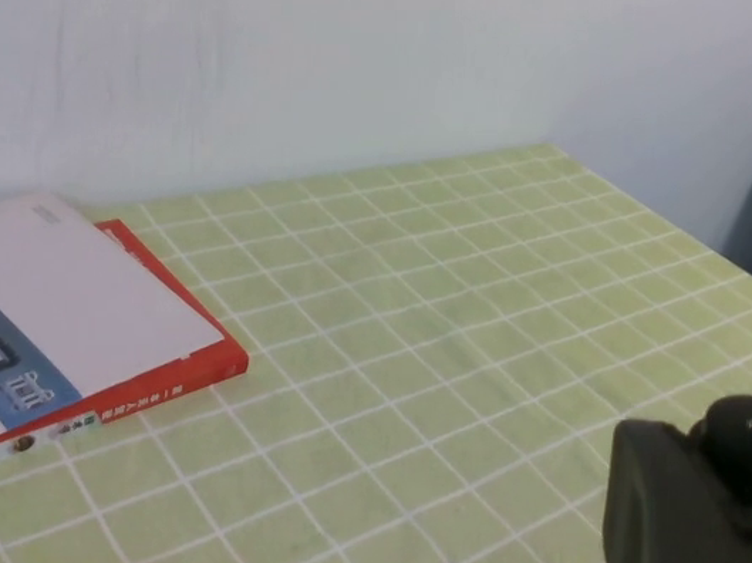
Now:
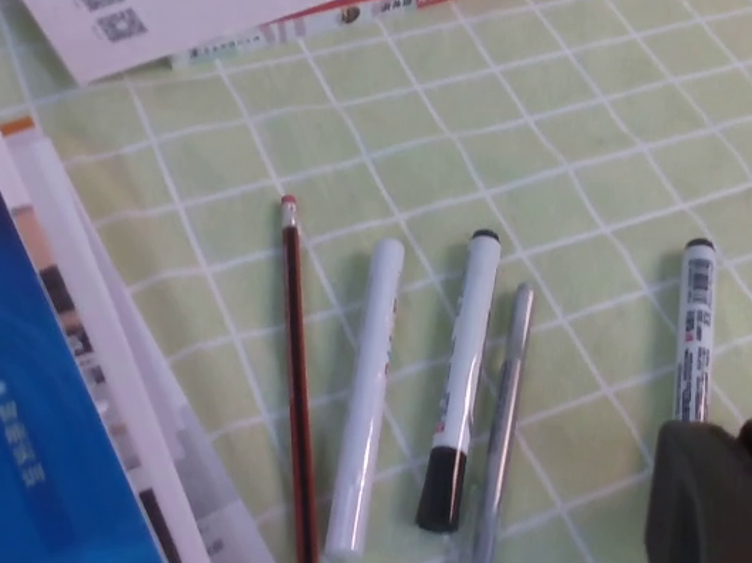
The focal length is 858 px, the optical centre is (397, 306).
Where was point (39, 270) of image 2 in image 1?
out of view
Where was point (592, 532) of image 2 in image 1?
out of view
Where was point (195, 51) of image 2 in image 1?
out of view
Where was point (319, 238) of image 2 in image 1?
out of view
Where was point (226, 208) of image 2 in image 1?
out of view
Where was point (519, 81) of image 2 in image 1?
[210, 491]
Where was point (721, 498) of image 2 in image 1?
on the gripper
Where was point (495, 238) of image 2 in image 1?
out of view
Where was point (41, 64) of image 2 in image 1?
out of view
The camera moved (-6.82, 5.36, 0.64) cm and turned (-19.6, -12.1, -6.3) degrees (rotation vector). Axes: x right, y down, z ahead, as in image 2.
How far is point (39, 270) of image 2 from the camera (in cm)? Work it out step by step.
Match in image 1: out of view, so can't triangulate
Estimated depth ~ 33.2 cm
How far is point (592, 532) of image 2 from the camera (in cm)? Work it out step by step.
Match in image 1: out of view, so can't triangulate
Estimated depth ~ 34.0 cm
